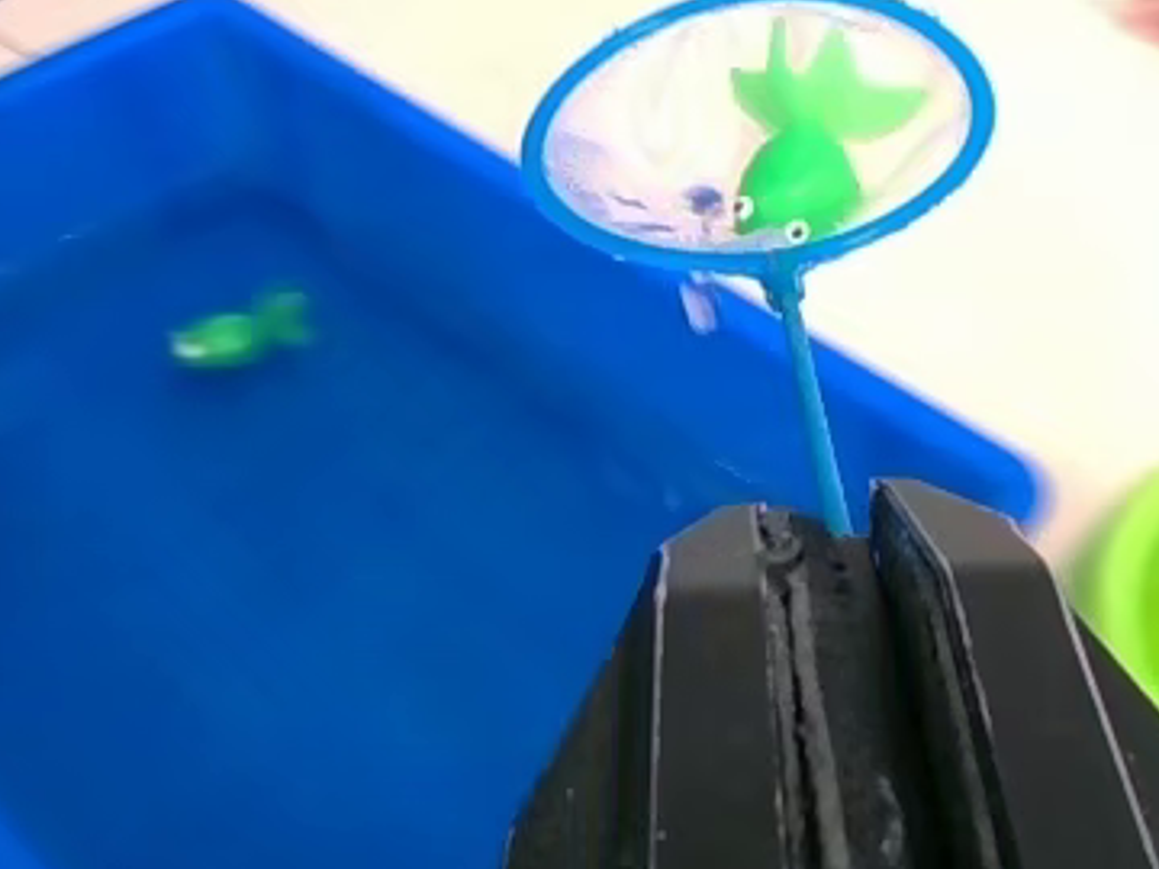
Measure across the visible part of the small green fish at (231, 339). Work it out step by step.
True span ≈ 3.7 cm
Edges: (181, 359), (305, 312)
Span in pixels = √((305 − 181)² + (359 − 312)²) = 133 px
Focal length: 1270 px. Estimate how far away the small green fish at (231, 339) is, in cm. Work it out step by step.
Distance from the camera = focal length × true span / span in pixels = 1270 × 3.7 / 133 = 35.3 cm
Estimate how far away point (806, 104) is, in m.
0.19
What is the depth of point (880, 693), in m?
0.07
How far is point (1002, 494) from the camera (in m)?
0.29
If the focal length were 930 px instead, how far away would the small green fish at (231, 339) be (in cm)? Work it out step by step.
Distance from the camera = focal length × true span / span in pixels = 930 × 3.7 / 133 = 25.9 cm
